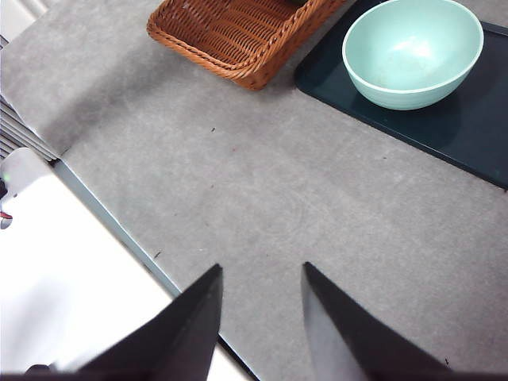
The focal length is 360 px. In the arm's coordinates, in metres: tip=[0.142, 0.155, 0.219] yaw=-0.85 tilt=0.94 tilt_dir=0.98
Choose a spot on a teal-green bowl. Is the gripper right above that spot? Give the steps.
Teal-green bowl: pixel (409, 51)
Spot straight below the gripper: (338, 346)
Error right in the picture ≈ 0.105 m
Error up in the picture ≈ 0.283 m
Picture right, in the arm's axes = (cos(yaw), sin(yaw)) = (cos(-0.85), sin(-0.85)) = (0.660, -0.751)
Picture up, in the arm's axes = (-sin(yaw), cos(yaw)) = (0.751, 0.660)
Move = error right * picture right + error up * picture up = 0.105 * (0.660, -0.751) + 0.283 * (0.751, 0.660) = (0.282, 0.108) m
Goal = tip + move = (0.142, 0.155) + (0.282, 0.108) = (0.424, 0.263) m
Length of the move = sqrt(0.282^2 + 0.108^2) = 0.302 m
Lined up (within 0.02 m)? 0.302 >= 0.02, so no
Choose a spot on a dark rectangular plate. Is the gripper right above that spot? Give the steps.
Dark rectangular plate: pixel (463, 130)
Spot straight below the gripper: (338, 346)
Error right in the picture ≈ 0.133 m
Error up in the picture ≈ 0.182 m
Picture right, in the arm's axes = (cos(yaw), sin(yaw)) = (cos(-0.85), sin(-0.85)) = (0.660, -0.751)
Picture up, in the arm's axes = (-sin(yaw), cos(yaw)) = (0.751, 0.660)
Move = error right * picture right + error up * picture up = 0.133 * (0.660, -0.751) + 0.182 * (0.751, 0.660) = (0.224, 0.020) m
Goal = tip + move = (0.142, 0.155) + (0.224, 0.020) = (0.366, 0.175) m
Length of the move = sqrt(0.224^2 + 0.020^2) = 0.225 m
Lined up (within 0.02 m)? 0.225 >= 0.02, so no
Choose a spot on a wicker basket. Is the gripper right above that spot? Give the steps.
Wicker basket: pixel (242, 40)
Spot straight below the gripper: (338, 346)
Error right in the picture ≈ -0.086 m
Error up in the picture ≈ 0.369 m
Picture right, in the arm's axes = (cos(yaw), sin(yaw)) = (cos(-0.85), sin(-0.85)) = (0.660, -0.751)
Picture up, in the arm's axes = (-sin(yaw), cos(yaw)) = (0.751, 0.660)
Move = error right * picture right + error up * picture up = -0.086 * (0.660, -0.751) + 0.369 * (0.751, 0.660) = (0.220, 0.308) m
Goal = tip + move = (0.142, 0.155) + (0.220, 0.308) = (0.362, 0.463) m
Length of the move = sqrt(0.220^2 + 0.308^2) = 0.379 m
Lined up (within 0.02 m)? 0.379 >= 0.02, so no
